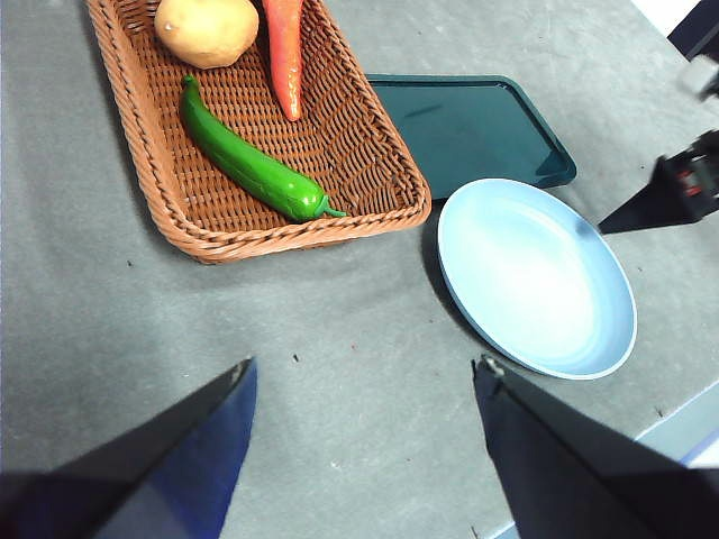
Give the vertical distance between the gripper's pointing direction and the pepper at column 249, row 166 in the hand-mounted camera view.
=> Up 1.4cm.
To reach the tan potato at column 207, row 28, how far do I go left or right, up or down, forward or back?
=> Left 12.1cm, up 10.7cm and forward 31.0cm.
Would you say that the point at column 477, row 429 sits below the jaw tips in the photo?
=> Yes.
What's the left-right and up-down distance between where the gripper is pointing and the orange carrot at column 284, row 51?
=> Left 6.9cm and up 9.4cm.
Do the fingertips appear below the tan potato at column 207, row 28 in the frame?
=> Yes.
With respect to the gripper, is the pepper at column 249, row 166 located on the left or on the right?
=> Left.
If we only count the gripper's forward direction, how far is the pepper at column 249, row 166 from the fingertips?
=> Around 25.0cm.
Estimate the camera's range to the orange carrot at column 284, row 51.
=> Around 42.7cm.
